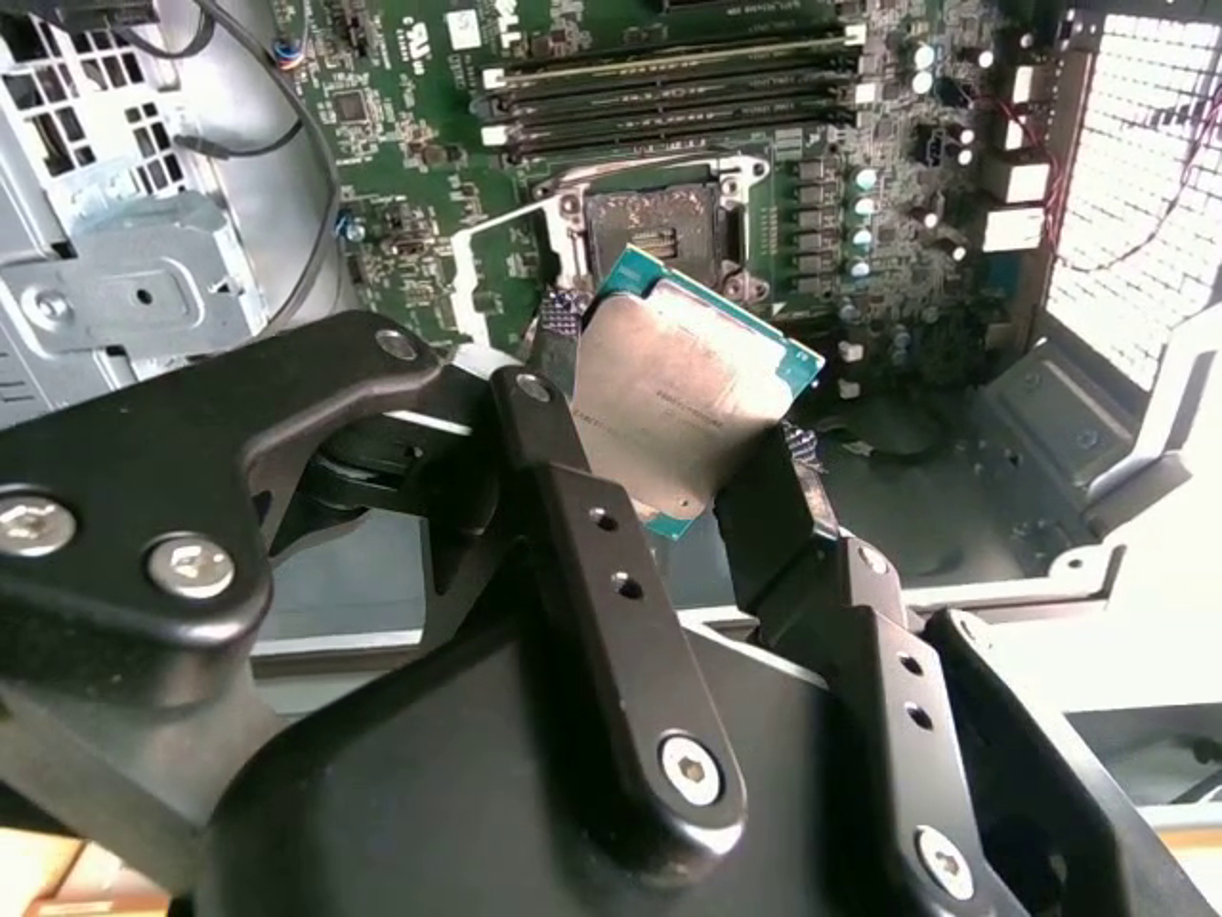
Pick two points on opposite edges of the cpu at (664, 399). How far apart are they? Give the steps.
True span ≈ 3.7 cm
Opposite edges: (577, 347), (743, 446)
Span in pixels = √((743 - 577)² + (446 - 347)²) = 193 px
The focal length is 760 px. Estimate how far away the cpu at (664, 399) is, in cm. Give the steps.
Distance = focal length × true span / span in pixels = 760 × 3.7 / 193 = 14.6 cm
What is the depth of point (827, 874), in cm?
6.9
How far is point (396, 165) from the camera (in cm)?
32.7
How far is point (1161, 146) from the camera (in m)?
0.24
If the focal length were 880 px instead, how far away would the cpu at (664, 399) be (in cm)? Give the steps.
Distance = focal length × true span / span in pixels = 880 × 3.7 / 193 = 16.9 cm
